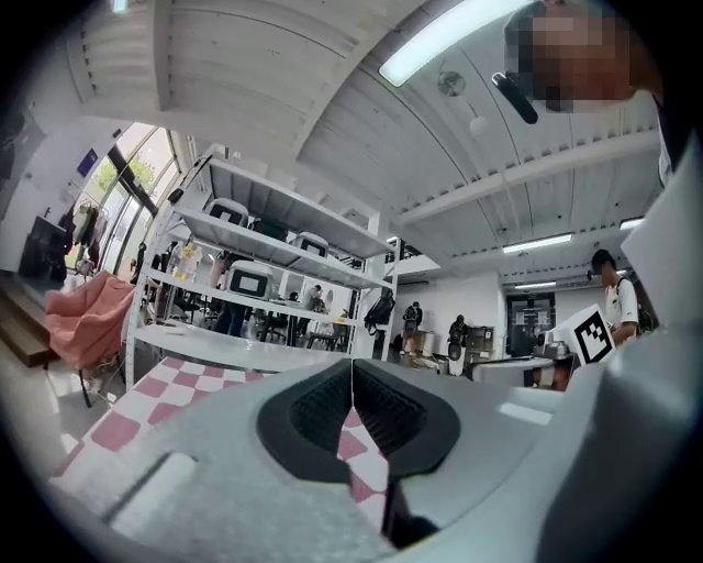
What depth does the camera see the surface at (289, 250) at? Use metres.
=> 1.15 m
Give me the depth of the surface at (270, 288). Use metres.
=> 1.15 m
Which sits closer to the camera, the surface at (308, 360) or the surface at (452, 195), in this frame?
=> The surface at (308, 360)
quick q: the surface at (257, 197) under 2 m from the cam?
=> Yes
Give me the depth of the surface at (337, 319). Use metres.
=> 1.32 m
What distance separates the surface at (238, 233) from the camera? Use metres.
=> 0.96 m
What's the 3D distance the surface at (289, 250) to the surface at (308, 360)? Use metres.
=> 0.92 m
